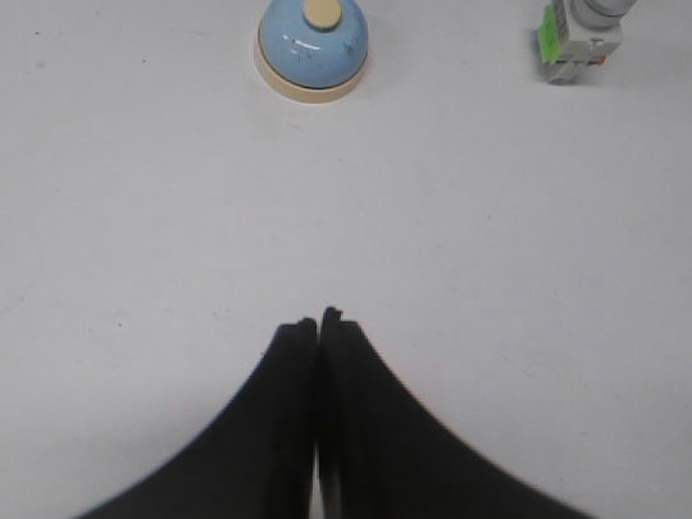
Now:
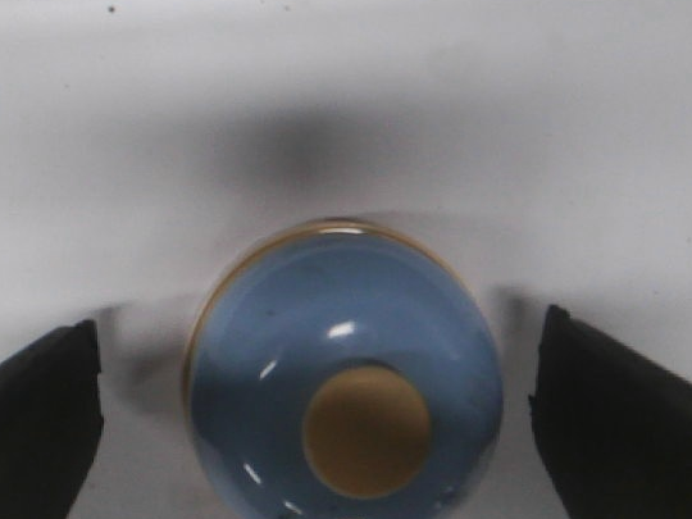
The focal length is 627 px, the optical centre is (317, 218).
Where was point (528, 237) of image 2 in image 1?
[384, 22]
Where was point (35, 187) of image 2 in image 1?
out of view
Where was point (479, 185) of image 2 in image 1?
[366, 2]
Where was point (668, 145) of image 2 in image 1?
[440, 1]
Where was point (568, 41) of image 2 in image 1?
out of view
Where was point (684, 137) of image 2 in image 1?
out of view
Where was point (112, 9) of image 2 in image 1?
out of view
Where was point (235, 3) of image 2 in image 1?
out of view
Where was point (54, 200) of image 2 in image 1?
out of view
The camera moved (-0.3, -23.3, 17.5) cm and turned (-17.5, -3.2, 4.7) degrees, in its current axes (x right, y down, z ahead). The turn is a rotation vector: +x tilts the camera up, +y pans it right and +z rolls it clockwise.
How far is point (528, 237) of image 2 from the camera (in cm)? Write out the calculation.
Match in image 1: (384, 22)
Lens distortion: small
With the camera's turn undone = (384, 22) rotated by (17.5, 3.2, -4.7) degrees = (406, -229)
Disparity in y = -229 - 237 = -466 px
Pixels from centre = -229 - 218 = -447 px
Depth = (focal length * move down - pixels from centre * move ahead) / disparity = (627 * (-23.3) - (-447) * 17.5) / (-466) = (-14609.1 - (-7822.5)) / (-466) = -6786.6 / (-466) = 14.6 cm
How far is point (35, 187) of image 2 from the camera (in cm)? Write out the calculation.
Match in image 1: out of view, so can't triangulate
Depth: about 13.6 cm
